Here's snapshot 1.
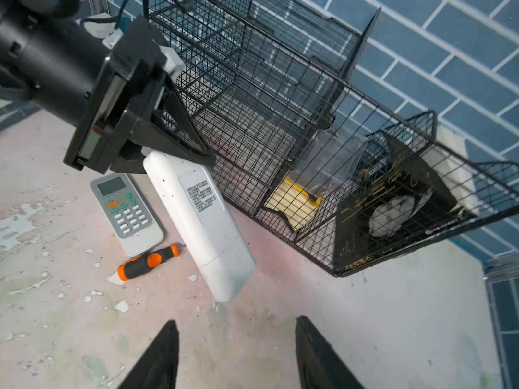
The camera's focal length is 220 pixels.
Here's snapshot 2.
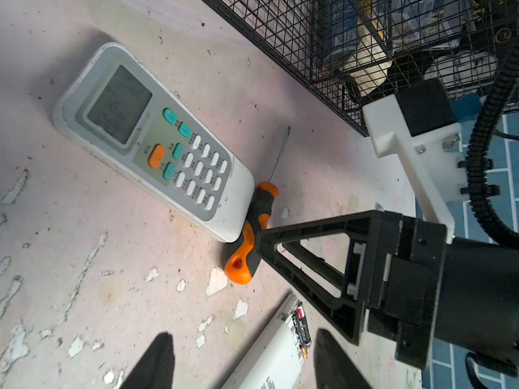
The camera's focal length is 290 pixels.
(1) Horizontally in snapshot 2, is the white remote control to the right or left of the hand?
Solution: left
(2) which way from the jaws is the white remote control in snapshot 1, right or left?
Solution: left
